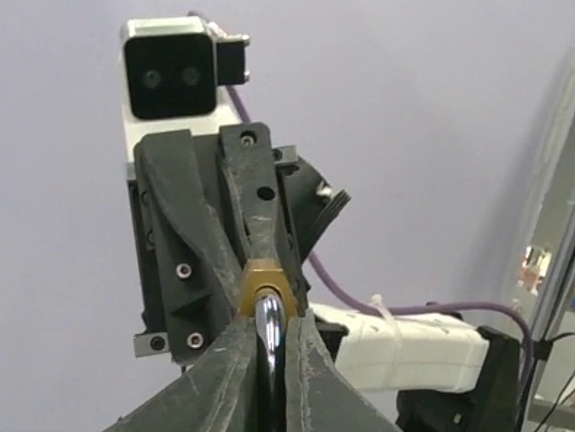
Query: Estimate depth: pixel (357, 340). A rough figure will do. Tell me briefly.
Result: Its depth is about 43 cm.
Query: How far does pixel (120, 337) lie from the point of view of this shot? A rough figure will do. Tell me briefly.
Result: Pixel (120, 337) sits about 82 cm away.
Query: How far away from the viewer does pixel (328, 41) sit? A rough figure will do. Tell me briefly.
Result: The depth is 84 cm.
Query: I'd like the distance from the camera to pixel (363, 183). A rough figure will do. Tell me briefly.
Result: About 88 cm.
Query: What's the distance from my viewpoint to pixel (296, 12)? A rough figure will do. Tell me briefly.
Result: Maybe 83 cm.
